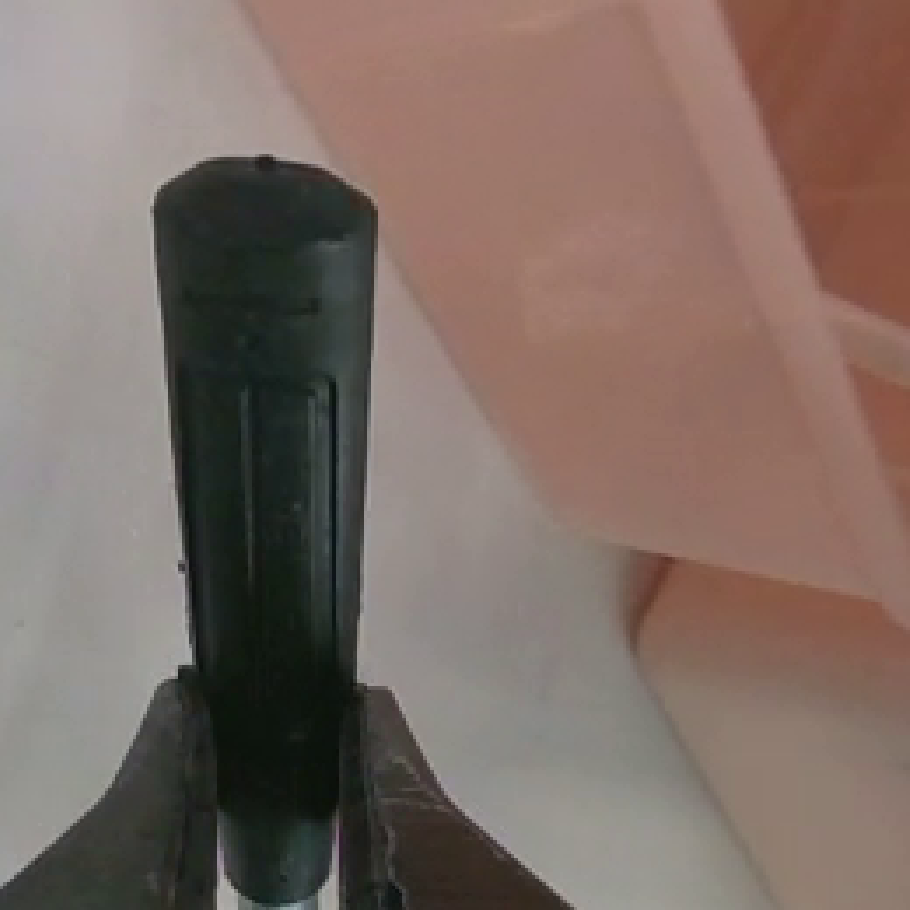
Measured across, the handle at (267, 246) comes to 1.7 centimeters.
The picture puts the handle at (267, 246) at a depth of 10.8 centimeters.
